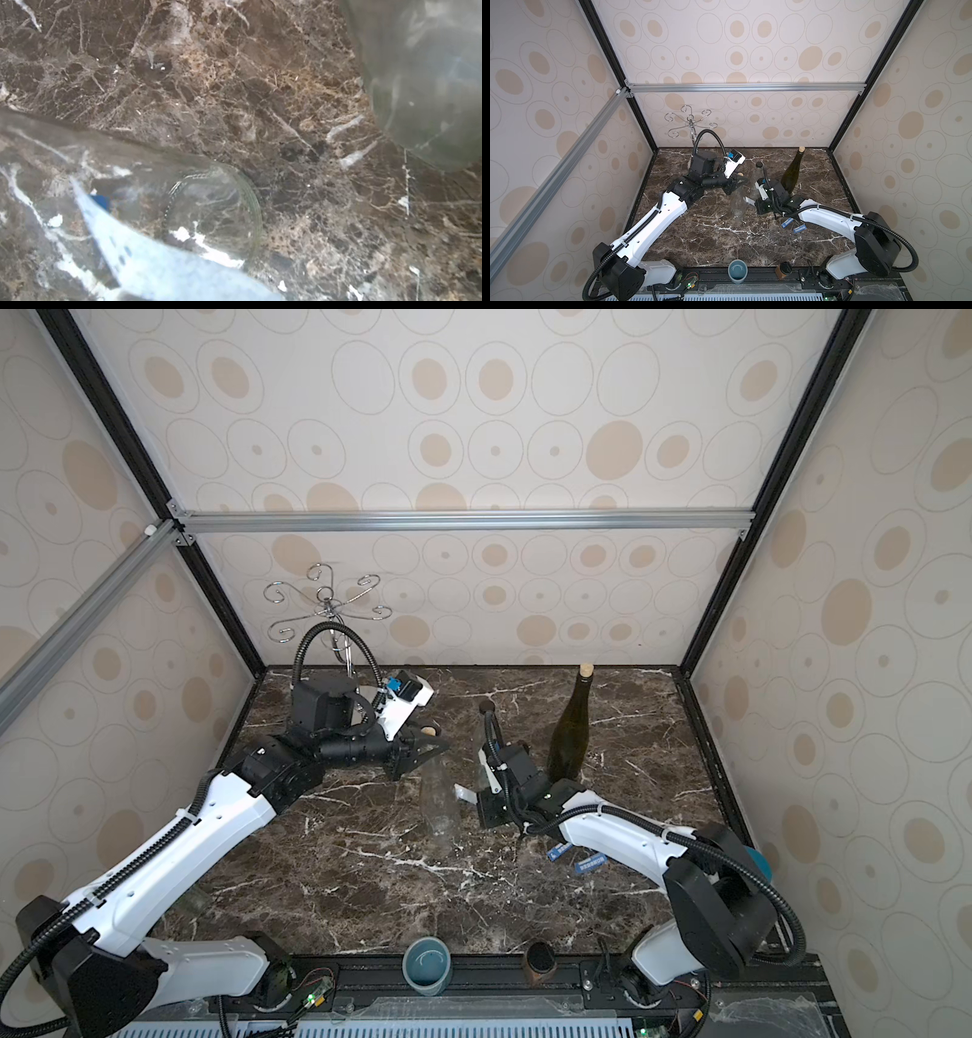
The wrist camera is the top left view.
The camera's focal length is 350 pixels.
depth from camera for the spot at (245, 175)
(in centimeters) About 21.0 centimeters.
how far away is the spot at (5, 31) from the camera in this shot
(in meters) About 0.322 meters.
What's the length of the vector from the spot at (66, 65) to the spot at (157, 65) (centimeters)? About 8.2 centimeters.
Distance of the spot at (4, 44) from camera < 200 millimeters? Nope.
